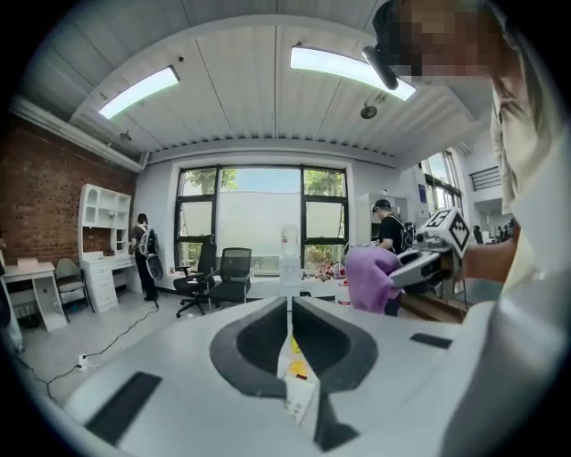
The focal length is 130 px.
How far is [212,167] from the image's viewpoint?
2.52 metres

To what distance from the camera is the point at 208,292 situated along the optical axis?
155.5cm

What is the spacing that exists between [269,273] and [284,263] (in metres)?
0.76

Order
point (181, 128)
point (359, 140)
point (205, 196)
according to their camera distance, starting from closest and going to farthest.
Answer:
1. point (181, 128)
2. point (359, 140)
3. point (205, 196)

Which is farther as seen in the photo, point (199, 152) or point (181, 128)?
point (199, 152)

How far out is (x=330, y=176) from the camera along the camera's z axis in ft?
8.93

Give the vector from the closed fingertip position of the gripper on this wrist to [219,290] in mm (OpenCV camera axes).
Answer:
(-946, 780, 1527)

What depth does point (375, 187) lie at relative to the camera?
243.4 centimetres

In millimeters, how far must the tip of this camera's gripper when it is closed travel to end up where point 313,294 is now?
2468

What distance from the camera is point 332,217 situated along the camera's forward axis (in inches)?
105.98

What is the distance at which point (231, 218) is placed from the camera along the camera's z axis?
2.56 metres

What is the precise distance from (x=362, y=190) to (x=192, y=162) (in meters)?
3.50

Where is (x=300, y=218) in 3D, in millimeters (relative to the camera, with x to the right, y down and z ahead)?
(250, -229, 2632)

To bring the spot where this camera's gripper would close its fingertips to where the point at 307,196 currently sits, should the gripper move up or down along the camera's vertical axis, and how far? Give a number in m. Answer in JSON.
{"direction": "up", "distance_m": 0.715}

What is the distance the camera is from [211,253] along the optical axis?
1929mm

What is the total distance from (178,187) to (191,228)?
0.97 metres

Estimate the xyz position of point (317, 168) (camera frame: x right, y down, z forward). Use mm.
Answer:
(628, -1309, 2671)

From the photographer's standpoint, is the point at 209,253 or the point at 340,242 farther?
the point at 340,242

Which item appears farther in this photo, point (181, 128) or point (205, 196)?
point (205, 196)

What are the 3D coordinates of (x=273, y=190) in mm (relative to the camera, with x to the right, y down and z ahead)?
(-284, -792, 2635)

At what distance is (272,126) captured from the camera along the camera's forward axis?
6.220 ft

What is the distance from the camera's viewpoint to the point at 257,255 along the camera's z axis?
256.5 cm

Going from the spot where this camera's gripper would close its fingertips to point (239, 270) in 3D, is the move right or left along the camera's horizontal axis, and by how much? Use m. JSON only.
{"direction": "left", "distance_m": 0.736}

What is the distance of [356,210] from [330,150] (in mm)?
1236

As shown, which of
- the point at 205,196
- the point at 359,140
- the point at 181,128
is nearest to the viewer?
the point at 181,128

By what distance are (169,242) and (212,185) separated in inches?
58.99

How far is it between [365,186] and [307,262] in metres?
1.94
